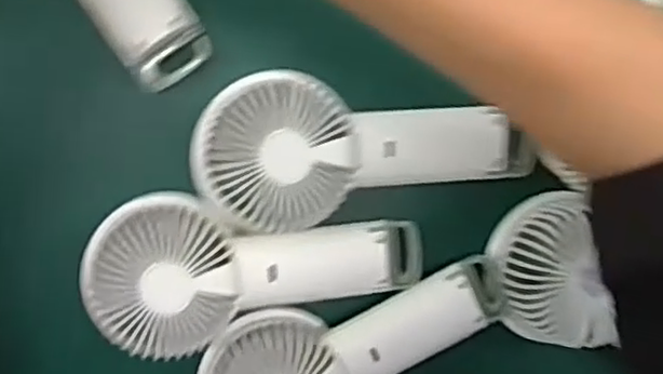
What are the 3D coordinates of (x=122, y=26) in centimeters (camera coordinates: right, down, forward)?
(-10.8, -8.3, 37.7)

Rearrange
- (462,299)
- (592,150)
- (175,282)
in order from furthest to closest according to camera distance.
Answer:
(462,299)
(175,282)
(592,150)

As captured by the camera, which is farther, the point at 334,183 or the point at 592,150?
the point at 334,183

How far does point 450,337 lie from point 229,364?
0.125 meters

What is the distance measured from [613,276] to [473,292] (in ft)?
0.297

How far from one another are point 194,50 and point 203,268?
0.386 ft

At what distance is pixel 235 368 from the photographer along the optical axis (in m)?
0.398

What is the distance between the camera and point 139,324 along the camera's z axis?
1.243 feet

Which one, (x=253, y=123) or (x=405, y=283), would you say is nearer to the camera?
(x=253, y=123)

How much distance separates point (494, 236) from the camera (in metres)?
0.449

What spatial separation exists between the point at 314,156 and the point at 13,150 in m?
0.191

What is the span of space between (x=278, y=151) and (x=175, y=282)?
0.284 feet

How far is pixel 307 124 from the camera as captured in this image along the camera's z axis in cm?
38.7

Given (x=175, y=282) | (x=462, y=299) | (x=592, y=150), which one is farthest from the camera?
(x=462, y=299)

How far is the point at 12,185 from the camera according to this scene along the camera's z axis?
1.413 feet

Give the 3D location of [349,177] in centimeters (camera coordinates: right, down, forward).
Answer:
(0.9, -0.5, 39.8)

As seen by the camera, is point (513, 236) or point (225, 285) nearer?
point (225, 285)

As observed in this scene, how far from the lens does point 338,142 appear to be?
394 millimetres

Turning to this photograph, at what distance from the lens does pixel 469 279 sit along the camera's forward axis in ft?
1.397

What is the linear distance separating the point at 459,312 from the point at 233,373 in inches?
5.13

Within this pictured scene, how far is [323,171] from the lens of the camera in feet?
1.286

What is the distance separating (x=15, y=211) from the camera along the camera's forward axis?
1.404 feet

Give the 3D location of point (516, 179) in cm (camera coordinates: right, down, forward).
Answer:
(10.5, -0.3, 43.7)
